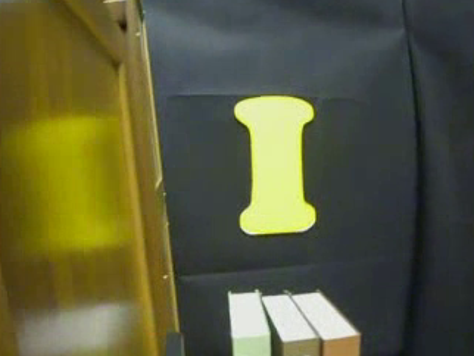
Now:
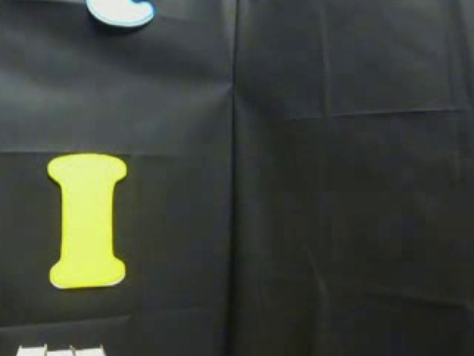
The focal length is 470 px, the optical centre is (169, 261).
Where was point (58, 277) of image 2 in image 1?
[248, 223]
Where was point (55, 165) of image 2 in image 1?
[241, 108]
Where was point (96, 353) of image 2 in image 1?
[316, 298]
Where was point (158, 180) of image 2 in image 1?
[344, 123]
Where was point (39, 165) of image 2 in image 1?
[225, 108]
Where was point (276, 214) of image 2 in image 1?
[464, 160]
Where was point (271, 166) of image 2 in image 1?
[457, 111]
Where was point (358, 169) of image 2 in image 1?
out of view
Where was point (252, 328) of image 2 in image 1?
[439, 281]
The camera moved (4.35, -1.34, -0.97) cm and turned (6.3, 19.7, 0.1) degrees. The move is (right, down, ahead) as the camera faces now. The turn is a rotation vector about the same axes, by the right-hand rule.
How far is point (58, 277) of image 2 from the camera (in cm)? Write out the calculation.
Same point in image 1: (248, 223)
Lens distortion: too large to triangulate
Depth ≈ 67.0 cm
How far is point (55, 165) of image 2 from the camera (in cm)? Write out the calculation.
Same point in image 1: (241, 108)
Lens distortion: too large to triangulate
Depth ≈ 64.4 cm
